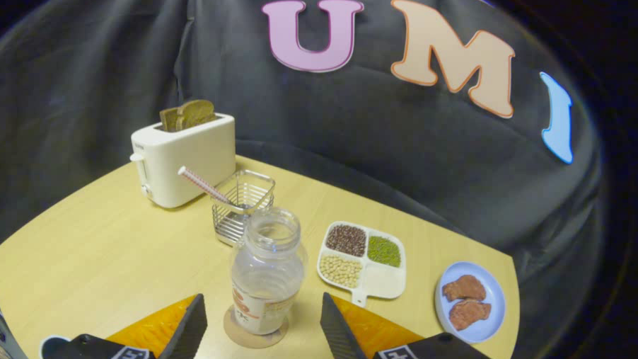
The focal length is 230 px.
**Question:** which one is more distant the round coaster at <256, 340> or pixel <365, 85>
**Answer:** pixel <365, 85>

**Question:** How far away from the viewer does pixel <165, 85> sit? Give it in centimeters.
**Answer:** roughly 73.9 centimeters

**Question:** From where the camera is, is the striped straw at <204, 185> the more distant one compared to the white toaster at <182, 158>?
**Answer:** nope

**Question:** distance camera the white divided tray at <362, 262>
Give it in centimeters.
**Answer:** roughly 34.8 centimeters

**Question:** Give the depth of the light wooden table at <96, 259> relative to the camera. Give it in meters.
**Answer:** roughly 0.236 meters

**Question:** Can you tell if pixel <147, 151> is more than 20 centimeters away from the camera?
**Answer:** yep

